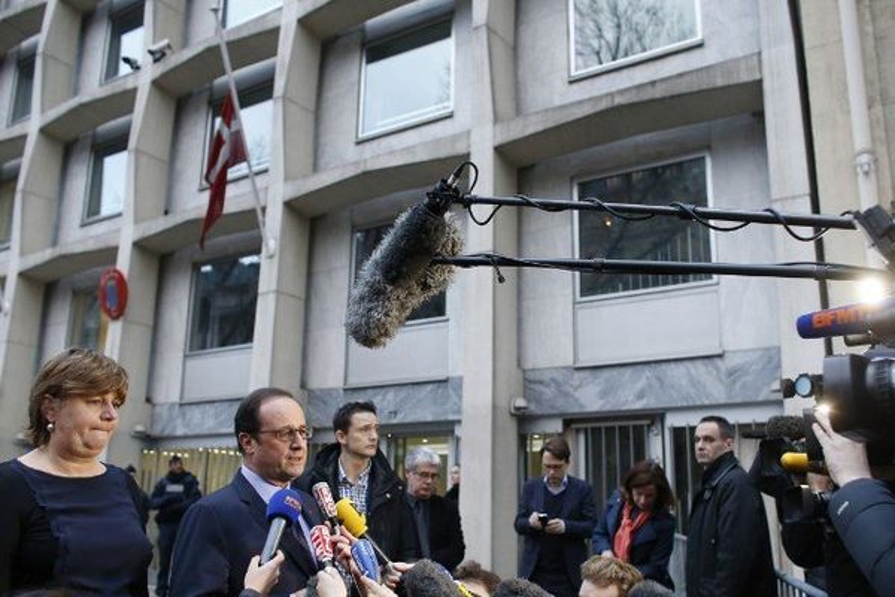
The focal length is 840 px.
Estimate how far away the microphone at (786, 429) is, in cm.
371.1
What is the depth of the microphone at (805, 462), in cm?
283.8
